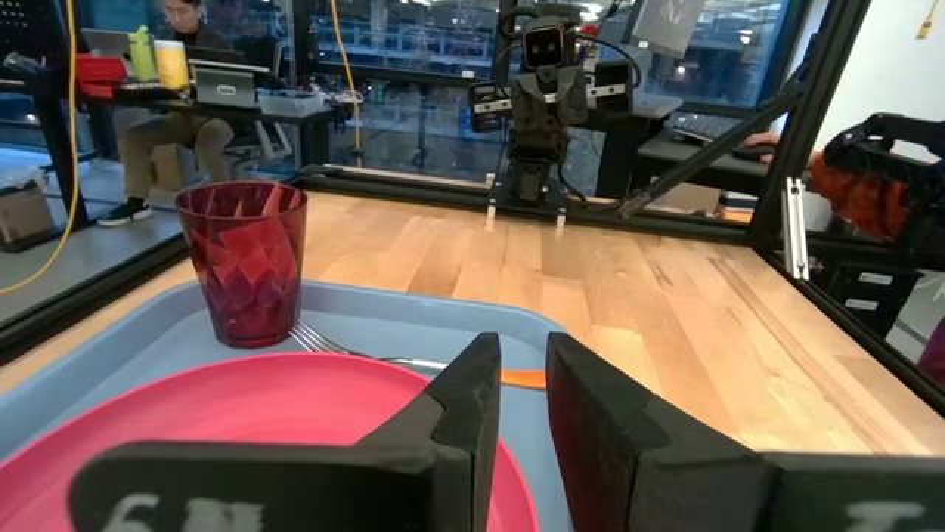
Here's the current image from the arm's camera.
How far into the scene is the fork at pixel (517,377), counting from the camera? approximately 36.6 cm
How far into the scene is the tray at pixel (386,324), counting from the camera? approximately 42.0 cm
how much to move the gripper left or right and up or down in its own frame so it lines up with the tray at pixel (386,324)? left 9.1 cm, then down 13.2 cm
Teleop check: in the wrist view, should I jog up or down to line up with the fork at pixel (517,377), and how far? down 14.6 cm
